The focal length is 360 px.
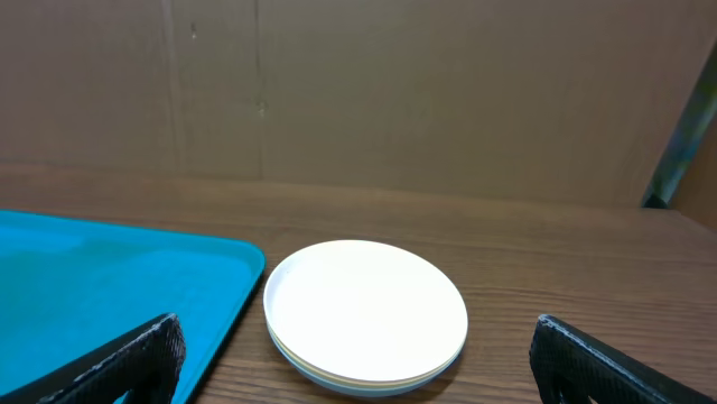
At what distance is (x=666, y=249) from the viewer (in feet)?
1.619

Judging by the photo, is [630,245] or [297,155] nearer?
[630,245]

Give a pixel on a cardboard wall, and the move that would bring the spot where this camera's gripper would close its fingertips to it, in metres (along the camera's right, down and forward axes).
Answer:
[360, 91], offset (0.008, -0.209, 0.488)

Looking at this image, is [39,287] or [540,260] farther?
[540,260]

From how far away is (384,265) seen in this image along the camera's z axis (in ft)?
1.311

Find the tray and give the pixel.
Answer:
(68, 258)

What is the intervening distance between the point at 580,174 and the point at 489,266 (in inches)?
12.25

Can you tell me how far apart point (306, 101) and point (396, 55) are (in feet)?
0.522

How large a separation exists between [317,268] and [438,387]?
161 mm

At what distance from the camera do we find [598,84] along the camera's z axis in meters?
0.556

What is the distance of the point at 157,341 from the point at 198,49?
59.2cm

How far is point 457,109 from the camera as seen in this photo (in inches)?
23.00

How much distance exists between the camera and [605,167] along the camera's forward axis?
608 mm

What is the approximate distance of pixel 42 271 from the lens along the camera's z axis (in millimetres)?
380

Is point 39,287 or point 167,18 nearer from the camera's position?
point 39,287

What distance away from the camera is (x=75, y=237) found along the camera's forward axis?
0.439 metres

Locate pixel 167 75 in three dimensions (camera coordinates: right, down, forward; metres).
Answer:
(-0.306, -0.203, 0.589)

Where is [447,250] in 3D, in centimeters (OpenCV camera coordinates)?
(11.8, 6.4, 46.4)

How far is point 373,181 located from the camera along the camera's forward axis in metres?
0.643
